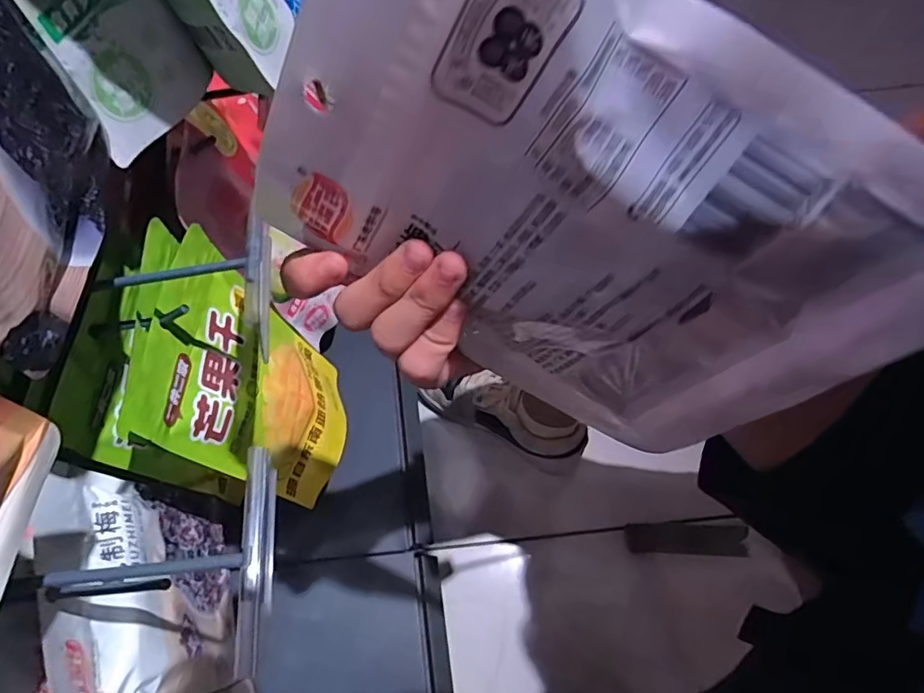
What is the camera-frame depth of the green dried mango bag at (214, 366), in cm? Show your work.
Edge pixels: (120, 326), (345, 409)
Real span across the line of sight ≈ 19.5 cm
Span in the image = √((345 - 120)² + (409 - 326)²) = 240 px
Focal length ≈ 530 px
Distance = focal length · real span / span in the image = 530 · 19.5 / 240 = 43.1 cm
